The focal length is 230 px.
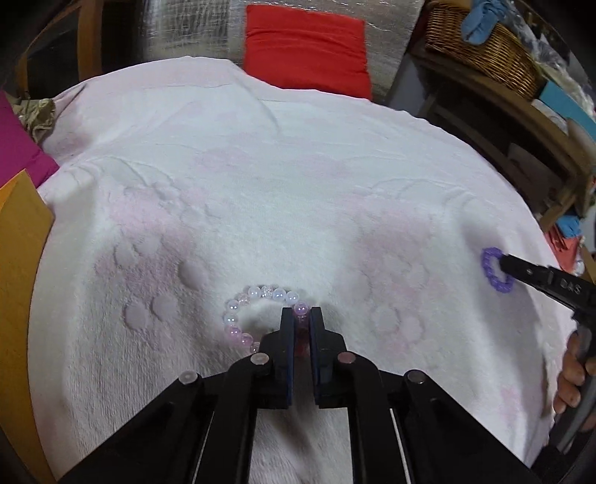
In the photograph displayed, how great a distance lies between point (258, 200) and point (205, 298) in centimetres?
8.0

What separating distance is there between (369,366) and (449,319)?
9.9 cm

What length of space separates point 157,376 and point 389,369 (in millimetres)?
122

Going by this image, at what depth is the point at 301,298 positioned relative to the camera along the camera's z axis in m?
0.127

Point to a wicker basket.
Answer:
[484, 48]

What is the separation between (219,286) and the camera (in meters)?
0.122

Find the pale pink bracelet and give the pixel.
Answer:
[257,298]

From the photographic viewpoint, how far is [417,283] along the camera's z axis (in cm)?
14.2

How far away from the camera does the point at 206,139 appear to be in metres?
0.210

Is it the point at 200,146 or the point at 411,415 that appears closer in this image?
the point at 411,415

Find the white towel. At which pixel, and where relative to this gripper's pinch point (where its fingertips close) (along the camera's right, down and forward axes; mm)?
[298,186], offset (1, -89, 45)

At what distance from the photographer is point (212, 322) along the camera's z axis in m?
0.110

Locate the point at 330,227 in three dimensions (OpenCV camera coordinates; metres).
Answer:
(0.023, -0.020, 0.156)

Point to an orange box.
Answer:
(19, 261)

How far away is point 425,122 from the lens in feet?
1.519

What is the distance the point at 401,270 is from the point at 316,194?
0.085m

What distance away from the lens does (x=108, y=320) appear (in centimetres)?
9.2

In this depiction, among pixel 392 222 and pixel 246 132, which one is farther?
pixel 246 132

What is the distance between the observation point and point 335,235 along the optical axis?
153mm

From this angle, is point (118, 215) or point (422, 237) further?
point (422, 237)

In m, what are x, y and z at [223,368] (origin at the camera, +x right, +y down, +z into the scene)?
(-0.036, 0.055, 0.098)
